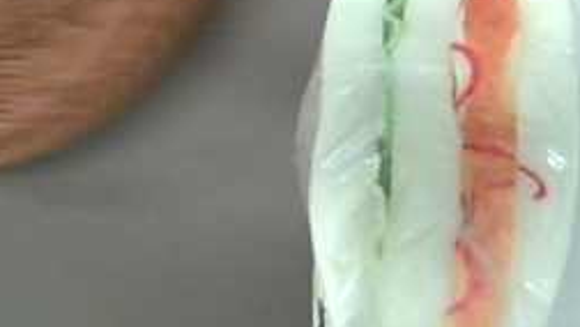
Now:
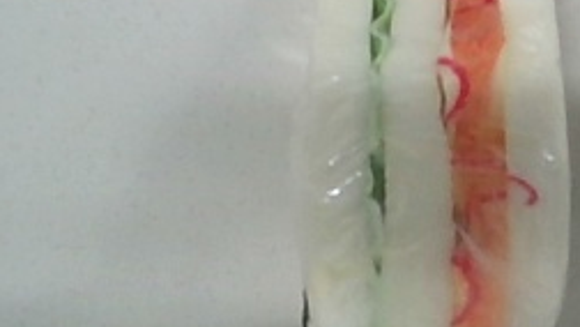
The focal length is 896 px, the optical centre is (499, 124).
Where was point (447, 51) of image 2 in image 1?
moved
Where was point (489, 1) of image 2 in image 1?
moved
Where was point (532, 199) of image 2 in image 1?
moved
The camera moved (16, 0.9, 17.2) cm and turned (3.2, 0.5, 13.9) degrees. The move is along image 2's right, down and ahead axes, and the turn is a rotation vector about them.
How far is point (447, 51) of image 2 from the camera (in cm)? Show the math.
Match in image 1: it moved, so can't triangulate
Estimated depth: about 16.3 cm
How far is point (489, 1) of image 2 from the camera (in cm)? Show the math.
Match in image 1: it moved, so can't triangulate
Estimated depth: about 17.2 cm
